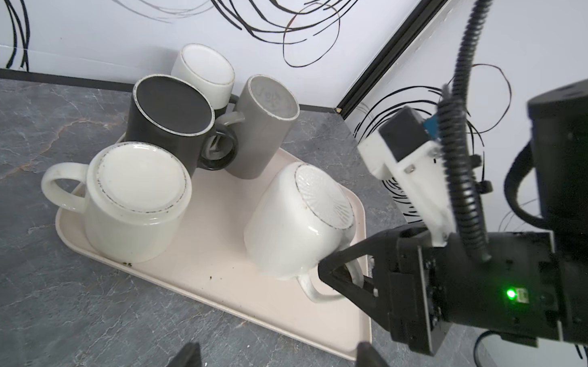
<question>Give the depth of the point at [241, 42] relative to the camera. Reply in plain English.</question>
<answer>Close to 459 mm.</answer>
<question>Give the depth of the point at [452, 56] relative to the camera. Reply in plain English.</question>
<answer>Close to 570 mm.</answer>
<question>Give the depth of the point at [1, 309] relative to the camera. Reply in plain English.</question>
<answer>Close to 192 mm.</answer>
<question>Give the depth of the point at [80, 60] relative to the camera. Reply in plain English.</question>
<answer>Close to 358 mm.</answer>
<question>Give the depth of the point at [203, 315] relative to the camera. Reply in plain English.</question>
<answer>Close to 269 mm.</answer>
<question>Give the depth of the point at [487, 29] relative to the camera. Reply in plain English.</question>
<answer>Close to 528 mm.</answer>
